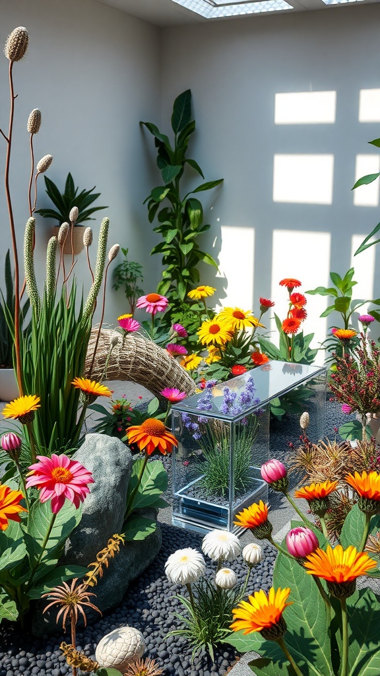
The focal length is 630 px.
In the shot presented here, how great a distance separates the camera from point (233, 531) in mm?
2504

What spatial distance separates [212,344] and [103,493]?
1.87m

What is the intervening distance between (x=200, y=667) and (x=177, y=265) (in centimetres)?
399

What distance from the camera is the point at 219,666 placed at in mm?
1731

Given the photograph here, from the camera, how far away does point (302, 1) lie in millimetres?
4410

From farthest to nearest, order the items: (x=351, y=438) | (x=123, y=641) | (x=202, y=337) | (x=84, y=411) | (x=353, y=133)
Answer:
(x=353, y=133)
(x=202, y=337)
(x=351, y=438)
(x=84, y=411)
(x=123, y=641)

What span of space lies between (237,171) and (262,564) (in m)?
3.72

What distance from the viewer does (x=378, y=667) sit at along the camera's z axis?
1.24m

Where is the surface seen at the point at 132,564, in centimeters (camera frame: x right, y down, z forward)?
(-19, 76, 211)

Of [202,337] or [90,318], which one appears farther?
[202,337]

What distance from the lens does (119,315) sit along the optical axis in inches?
214

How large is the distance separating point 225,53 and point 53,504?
4.63 meters

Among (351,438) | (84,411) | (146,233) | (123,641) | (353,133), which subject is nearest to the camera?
(123,641)

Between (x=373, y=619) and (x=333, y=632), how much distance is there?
0.10 metres

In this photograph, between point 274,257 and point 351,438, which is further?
point 274,257

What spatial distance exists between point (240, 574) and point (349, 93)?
372 cm

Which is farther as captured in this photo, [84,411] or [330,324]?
[330,324]

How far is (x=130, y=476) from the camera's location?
7.03 ft

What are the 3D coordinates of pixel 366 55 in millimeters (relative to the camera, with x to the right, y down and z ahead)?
(1267, -2030, 4531)

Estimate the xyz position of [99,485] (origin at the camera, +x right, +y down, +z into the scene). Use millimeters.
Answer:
(-283, 459, 1967)

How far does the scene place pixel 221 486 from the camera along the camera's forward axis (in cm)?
254

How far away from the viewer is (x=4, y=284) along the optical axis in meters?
4.22

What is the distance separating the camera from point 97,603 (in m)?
1.94
